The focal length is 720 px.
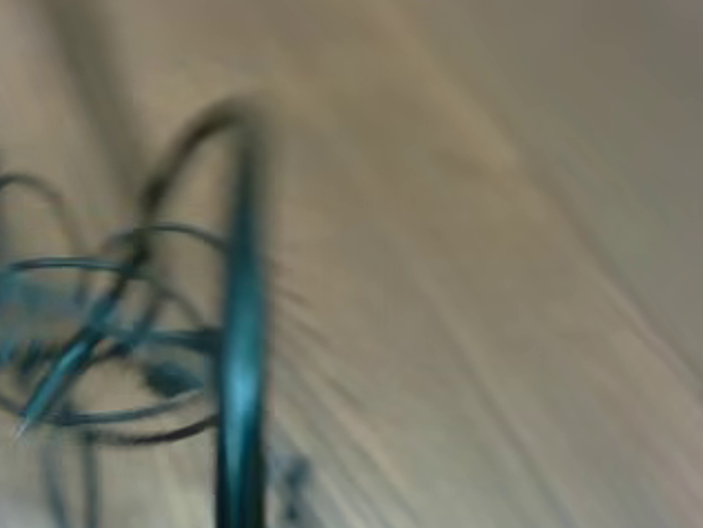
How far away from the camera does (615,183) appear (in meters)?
0.604

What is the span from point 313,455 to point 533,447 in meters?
0.151

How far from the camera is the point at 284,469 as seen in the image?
43.3 centimetres

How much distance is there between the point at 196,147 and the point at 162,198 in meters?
0.060

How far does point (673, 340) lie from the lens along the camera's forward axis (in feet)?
1.883

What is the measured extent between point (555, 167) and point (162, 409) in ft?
1.291

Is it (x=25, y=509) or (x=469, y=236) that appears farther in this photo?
(x=469, y=236)

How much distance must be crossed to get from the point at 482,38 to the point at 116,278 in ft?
1.342

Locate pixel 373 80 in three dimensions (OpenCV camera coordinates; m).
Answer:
(0.018, -0.164, 0.668)

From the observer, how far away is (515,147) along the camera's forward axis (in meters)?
0.661

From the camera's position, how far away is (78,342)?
444 mm

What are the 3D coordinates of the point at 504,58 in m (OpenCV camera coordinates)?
(0.134, -0.182, 0.674)

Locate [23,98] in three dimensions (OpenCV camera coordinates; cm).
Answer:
(-25.9, -13.1, 55.0)

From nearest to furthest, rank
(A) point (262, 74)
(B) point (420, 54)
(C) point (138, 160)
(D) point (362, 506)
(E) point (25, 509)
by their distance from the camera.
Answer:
(E) point (25, 509) < (D) point (362, 506) < (C) point (138, 160) < (A) point (262, 74) < (B) point (420, 54)

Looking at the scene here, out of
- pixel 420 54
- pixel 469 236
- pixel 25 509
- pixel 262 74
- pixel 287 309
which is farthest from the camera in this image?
pixel 420 54

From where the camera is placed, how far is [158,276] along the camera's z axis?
1.605ft

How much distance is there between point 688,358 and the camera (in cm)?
56.7

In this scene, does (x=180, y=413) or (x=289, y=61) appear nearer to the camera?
(x=180, y=413)

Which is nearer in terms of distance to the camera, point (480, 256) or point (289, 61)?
point (480, 256)

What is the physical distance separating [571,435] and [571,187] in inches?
8.83

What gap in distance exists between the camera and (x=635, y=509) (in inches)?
19.02

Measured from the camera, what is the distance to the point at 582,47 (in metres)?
0.622

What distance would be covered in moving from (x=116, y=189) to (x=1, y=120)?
109 mm
